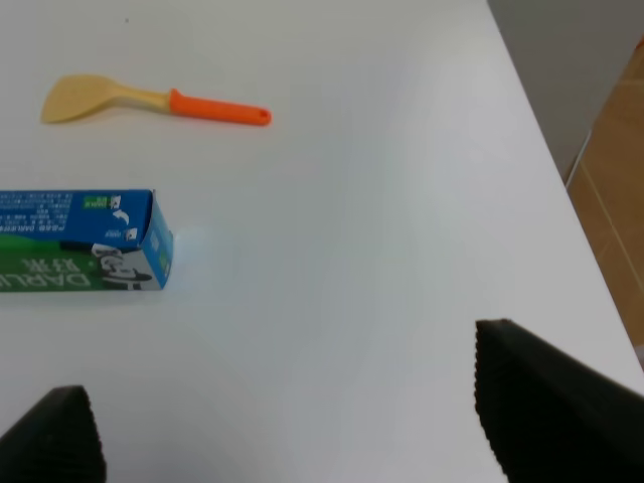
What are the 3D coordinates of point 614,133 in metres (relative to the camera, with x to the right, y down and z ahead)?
(0.692, -0.260, 1.477)

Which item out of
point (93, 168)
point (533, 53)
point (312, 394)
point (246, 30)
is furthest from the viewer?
point (533, 53)

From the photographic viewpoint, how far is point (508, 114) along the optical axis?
19.66 inches

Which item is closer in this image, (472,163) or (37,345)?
(37,345)

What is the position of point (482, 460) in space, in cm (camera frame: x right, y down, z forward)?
(8.9, 12.2, 34.7)

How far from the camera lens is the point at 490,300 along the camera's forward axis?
0.404m

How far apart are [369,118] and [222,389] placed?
248 millimetres

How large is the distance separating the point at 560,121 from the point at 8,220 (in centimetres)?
82.1

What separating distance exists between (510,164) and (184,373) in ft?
0.928

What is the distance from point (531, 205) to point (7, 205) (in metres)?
0.348

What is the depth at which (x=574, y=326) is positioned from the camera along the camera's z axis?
0.393 metres

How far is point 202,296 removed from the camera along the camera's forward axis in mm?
404

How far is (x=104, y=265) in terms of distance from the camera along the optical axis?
37.5 centimetres

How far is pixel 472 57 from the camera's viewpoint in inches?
21.18

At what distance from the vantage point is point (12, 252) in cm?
36.0

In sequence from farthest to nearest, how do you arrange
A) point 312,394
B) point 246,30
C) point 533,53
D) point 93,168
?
1. point 533,53
2. point 246,30
3. point 93,168
4. point 312,394

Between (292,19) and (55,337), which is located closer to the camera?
(55,337)

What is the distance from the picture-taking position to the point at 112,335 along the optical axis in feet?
1.270

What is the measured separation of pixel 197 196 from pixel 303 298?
116 mm

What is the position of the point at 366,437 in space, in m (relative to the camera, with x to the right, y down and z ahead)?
(0.024, 0.112, 0.353)

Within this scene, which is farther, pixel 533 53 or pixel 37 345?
pixel 533 53

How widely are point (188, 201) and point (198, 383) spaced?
0.140 m

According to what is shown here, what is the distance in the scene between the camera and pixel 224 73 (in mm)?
524
